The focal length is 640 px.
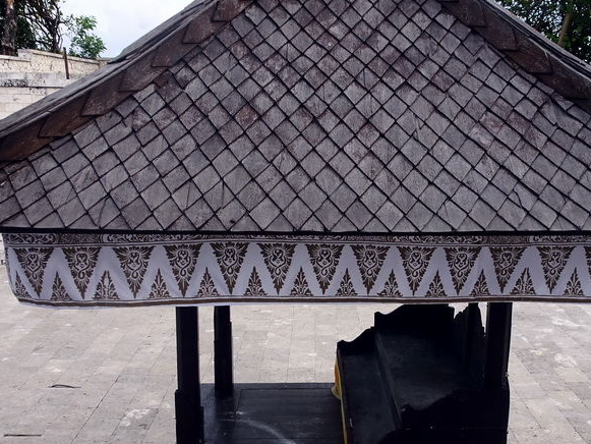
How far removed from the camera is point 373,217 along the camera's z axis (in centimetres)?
262

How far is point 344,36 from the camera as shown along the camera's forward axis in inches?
125

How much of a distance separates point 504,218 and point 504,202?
90 mm

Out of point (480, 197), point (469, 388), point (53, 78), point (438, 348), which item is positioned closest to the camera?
point (480, 197)

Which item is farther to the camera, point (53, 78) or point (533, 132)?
point (53, 78)

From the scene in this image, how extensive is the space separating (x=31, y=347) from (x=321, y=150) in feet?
21.0

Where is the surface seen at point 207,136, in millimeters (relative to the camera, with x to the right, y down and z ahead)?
(-383, -366, 2882)

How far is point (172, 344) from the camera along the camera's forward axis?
8.14m

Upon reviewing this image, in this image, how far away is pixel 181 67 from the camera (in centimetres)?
309

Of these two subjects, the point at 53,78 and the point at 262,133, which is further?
the point at 53,78

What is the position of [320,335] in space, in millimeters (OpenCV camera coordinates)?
(344, 1527, 8475)

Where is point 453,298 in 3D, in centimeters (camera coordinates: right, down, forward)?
(69, 34, 273)

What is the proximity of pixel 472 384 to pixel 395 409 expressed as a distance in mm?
489

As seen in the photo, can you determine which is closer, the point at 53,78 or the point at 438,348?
the point at 438,348

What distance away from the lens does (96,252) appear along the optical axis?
2771 millimetres

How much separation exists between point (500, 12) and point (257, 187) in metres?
1.48

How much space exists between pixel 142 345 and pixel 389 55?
5.97 m

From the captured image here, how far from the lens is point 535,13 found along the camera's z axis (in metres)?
15.5

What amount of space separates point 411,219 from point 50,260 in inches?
60.5

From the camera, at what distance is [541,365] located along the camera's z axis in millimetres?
7361

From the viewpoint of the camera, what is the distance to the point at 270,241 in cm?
271

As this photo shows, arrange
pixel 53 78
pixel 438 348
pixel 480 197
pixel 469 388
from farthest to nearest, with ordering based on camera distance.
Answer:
pixel 53 78
pixel 438 348
pixel 469 388
pixel 480 197

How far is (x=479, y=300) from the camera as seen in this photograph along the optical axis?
9.22ft
